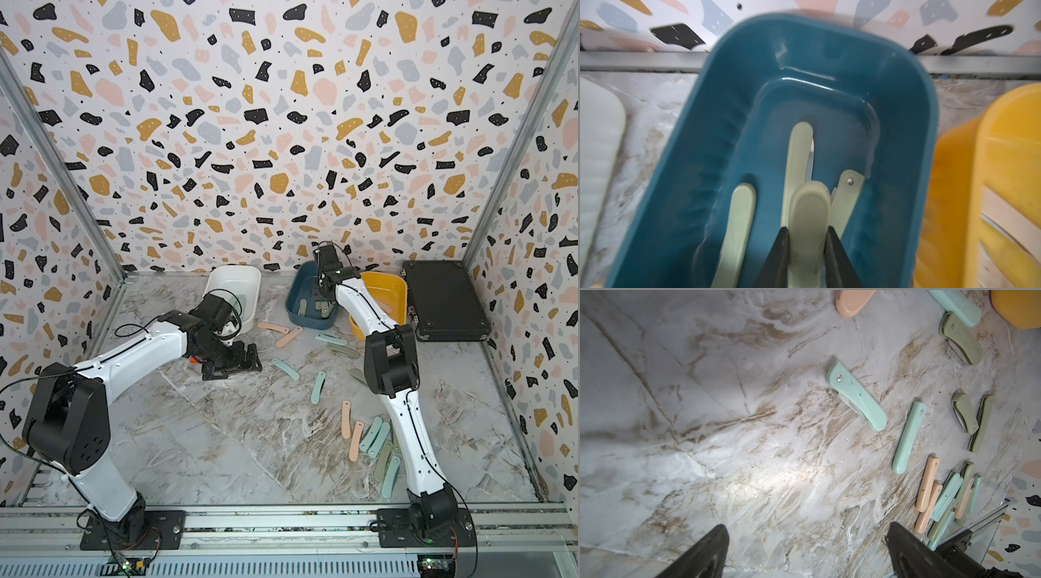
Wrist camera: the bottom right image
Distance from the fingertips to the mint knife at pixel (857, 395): 0.130 metres.
